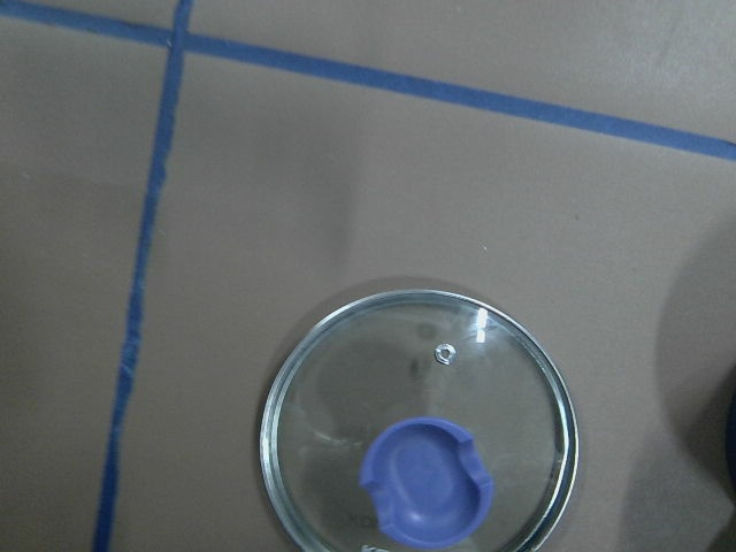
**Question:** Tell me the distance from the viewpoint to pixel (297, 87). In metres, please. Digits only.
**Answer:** 0.288

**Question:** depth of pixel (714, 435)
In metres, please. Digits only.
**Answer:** 0.298

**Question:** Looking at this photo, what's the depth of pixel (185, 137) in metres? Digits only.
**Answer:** 0.290

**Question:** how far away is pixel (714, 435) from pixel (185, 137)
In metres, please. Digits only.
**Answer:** 0.336

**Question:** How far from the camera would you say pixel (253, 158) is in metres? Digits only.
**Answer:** 0.291

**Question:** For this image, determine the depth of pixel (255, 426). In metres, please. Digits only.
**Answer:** 0.300

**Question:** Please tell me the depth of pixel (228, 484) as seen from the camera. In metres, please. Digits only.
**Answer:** 0.302

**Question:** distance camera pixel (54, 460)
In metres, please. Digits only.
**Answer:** 0.302

